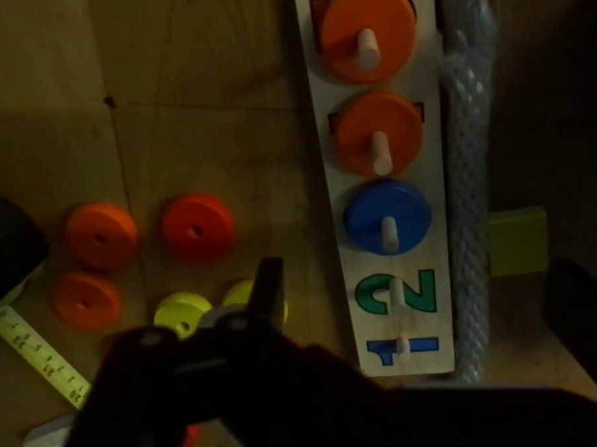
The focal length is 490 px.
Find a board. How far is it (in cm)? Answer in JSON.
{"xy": [376, 326], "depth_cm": 26.5}
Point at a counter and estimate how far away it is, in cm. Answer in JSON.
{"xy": [223, 154], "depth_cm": 23.7}
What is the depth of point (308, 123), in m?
0.226
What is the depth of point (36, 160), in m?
0.247
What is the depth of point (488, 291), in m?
0.248
